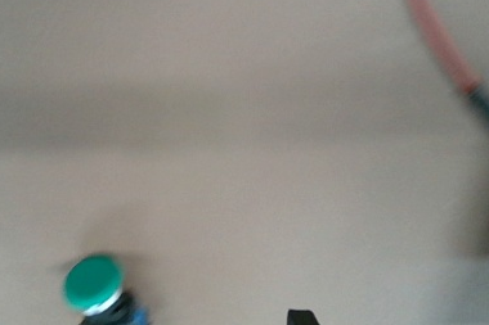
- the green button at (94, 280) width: 4 centimetres.
